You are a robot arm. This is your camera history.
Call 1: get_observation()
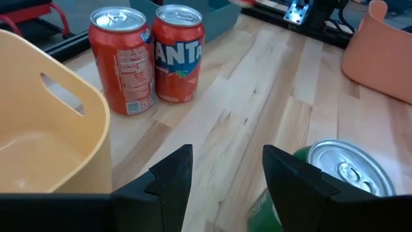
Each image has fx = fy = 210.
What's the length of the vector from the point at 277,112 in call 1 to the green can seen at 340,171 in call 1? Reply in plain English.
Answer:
My estimate is 22.0cm.
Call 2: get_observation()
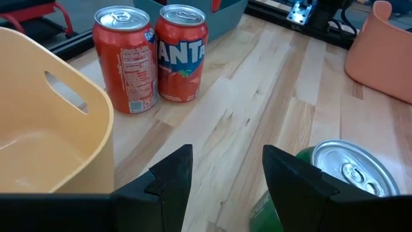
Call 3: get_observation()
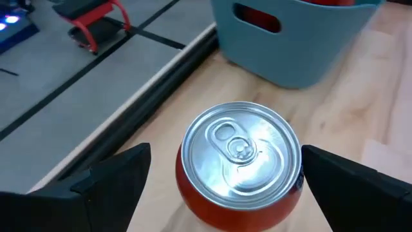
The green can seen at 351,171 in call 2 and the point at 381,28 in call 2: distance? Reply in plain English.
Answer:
The distance is about 37.6cm.
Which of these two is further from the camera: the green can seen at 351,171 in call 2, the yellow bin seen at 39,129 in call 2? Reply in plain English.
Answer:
Farther: the yellow bin
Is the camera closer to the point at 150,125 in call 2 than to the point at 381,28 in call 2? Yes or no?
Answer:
Yes.
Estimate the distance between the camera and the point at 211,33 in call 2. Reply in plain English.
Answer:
I'd say 42.9cm.
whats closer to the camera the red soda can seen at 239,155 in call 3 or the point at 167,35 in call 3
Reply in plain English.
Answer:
I'd say the red soda can seen at 239,155 in call 3.
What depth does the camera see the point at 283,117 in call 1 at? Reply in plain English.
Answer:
I'd say 33.6cm.
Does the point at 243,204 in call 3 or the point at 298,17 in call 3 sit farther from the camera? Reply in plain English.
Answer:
The farther one is the point at 298,17 in call 3.
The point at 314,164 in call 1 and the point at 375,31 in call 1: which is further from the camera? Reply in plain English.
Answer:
Farther: the point at 375,31 in call 1
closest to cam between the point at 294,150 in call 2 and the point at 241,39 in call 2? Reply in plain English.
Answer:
Should be the point at 294,150 in call 2.
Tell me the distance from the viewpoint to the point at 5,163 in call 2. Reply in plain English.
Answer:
About 21.9cm.
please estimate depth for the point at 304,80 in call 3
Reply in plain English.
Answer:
That's 25.4cm.
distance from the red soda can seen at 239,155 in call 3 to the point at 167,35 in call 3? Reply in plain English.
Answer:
About 177.1cm apart.
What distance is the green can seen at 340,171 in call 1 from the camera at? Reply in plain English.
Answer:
Close to 12.8cm.
